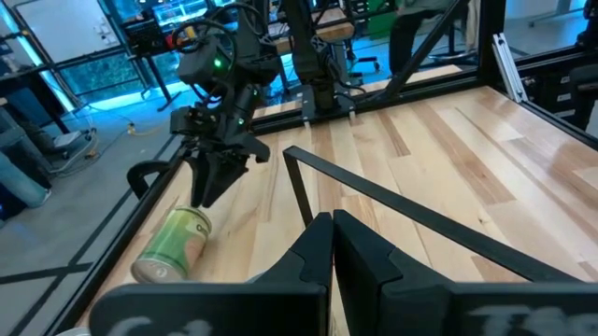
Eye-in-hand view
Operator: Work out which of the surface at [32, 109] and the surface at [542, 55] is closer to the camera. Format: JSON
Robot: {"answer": "surface at [542, 55]"}
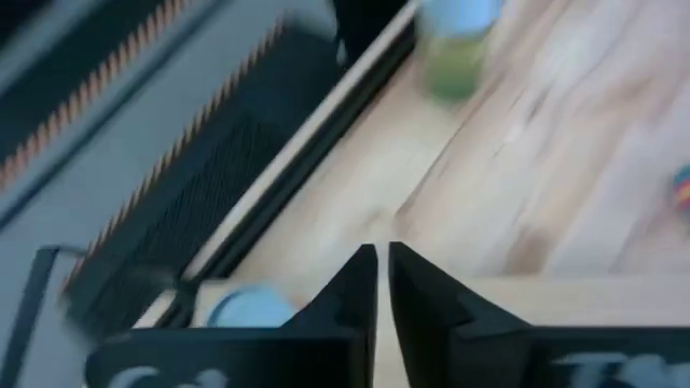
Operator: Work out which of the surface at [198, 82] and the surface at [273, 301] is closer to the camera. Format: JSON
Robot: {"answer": "surface at [273, 301]"}
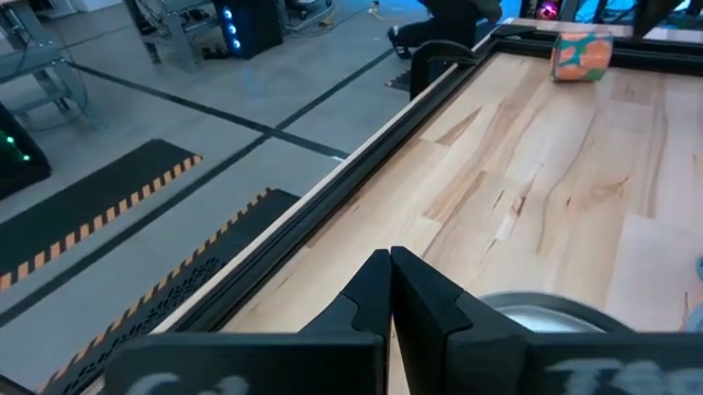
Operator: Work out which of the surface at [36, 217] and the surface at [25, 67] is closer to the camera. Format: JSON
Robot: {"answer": "surface at [36, 217]"}
